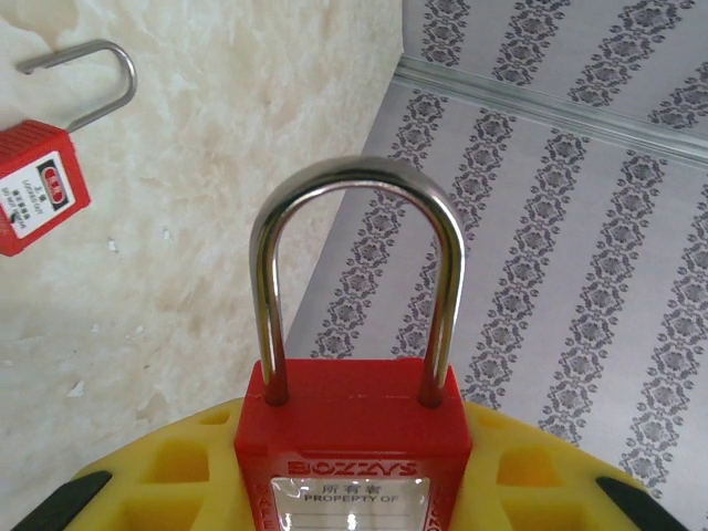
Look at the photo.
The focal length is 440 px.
### What depth does the camera see point (521, 306) at? Tell me briefly.
Looks like 752 millimetres.

### What depth does the camera see point (33, 183) at? Tell me briefly.
Looks like 176 millimetres.

### What depth does the camera see point (678, 138) at? Tell me briefly.
Looks like 737 millimetres.

### What depth does the camera see the shackle at (356, 178) at? Tell me briefly.
Looks like 61 millimetres.

### What depth does the camera see point (120, 89) at? Tell me briefly.
Looks like 226 millimetres.

### What depth does the camera see point (356, 491) at? Tell me briefly.
Looks like 74 millimetres.

### What depth does the camera see point (669, 407) at? Tell me briefly.
Maybe 695 millimetres.

### Can you tell how far point (372, 498) is from the camera? Tell me briefly.
Estimated at 75 millimetres.

